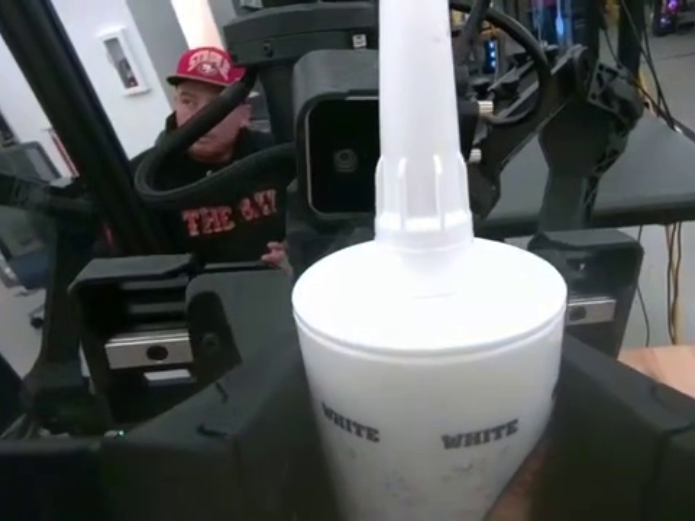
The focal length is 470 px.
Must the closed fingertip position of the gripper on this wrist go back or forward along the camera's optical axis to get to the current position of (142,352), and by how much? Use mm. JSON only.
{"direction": "forward", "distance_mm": 39}

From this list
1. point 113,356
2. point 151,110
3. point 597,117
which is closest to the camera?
point 113,356

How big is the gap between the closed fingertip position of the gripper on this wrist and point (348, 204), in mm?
70

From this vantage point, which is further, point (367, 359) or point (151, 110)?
point (151, 110)

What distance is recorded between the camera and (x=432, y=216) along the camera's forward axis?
0.079 m

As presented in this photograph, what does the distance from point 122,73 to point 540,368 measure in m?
5.266

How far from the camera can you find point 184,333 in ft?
0.484

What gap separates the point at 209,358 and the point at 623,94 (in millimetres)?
400

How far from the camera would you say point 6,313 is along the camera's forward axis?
9.291ft

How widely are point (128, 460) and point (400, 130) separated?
61mm

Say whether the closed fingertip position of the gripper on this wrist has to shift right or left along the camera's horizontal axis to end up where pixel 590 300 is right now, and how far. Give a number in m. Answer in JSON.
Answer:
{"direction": "right", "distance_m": 0.068}

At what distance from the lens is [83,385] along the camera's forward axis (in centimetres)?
62.2

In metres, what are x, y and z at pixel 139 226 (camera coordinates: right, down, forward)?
(-0.189, -0.031, 0.443)

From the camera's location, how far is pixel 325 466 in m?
0.090

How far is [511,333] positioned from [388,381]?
2.0 centimetres

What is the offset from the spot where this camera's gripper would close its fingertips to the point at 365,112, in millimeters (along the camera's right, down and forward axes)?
(-12, -66, 39)

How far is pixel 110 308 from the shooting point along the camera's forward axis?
5.76 inches

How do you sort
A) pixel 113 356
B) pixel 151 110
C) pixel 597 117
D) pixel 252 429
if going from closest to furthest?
pixel 252 429 → pixel 113 356 → pixel 597 117 → pixel 151 110

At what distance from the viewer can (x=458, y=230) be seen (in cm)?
8.0

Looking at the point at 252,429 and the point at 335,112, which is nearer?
the point at 252,429

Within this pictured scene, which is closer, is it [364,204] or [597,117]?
[364,204]

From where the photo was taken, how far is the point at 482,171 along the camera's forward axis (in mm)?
265

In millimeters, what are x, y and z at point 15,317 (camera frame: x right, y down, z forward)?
(-1869, 324, 2757)

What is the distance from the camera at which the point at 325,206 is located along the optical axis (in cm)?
16.4

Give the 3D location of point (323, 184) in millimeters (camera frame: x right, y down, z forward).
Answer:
(-8, -26, 161)

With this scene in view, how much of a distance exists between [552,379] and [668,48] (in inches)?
233.21

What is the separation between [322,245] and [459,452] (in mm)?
100
